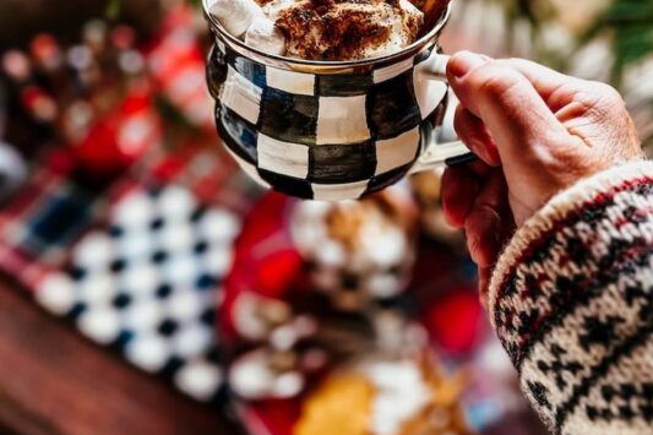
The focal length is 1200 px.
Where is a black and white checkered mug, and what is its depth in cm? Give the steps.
Position in the image: (327, 110)
Endpoints: (207, 81), (467, 150)
Apparent size = √((467 − 207)² + (150 − 81)²) = 269 px
True size ≈ 12.2 cm
Distance = focal length × true size ÷ apparent size = 1200 × 12.2 ÷ 269 = 54.4 cm
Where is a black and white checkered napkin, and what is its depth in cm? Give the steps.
Position in the image: (151, 284)
Endpoints: (136, 189), (183, 390)
Apparent size = √((183 − 136)² + (390 − 189)²) = 206 px
True size ≈ 16.5 cm
Distance = focal length × true size ÷ apparent size = 1200 × 16.5 ÷ 206 = 96.1 cm
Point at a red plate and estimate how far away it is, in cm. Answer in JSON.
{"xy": [494, 413], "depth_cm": 87.7}
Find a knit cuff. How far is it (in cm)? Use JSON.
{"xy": [583, 245], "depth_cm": 51.4}
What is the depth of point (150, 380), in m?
0.90
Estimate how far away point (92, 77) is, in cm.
106.6
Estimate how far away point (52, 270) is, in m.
0.96
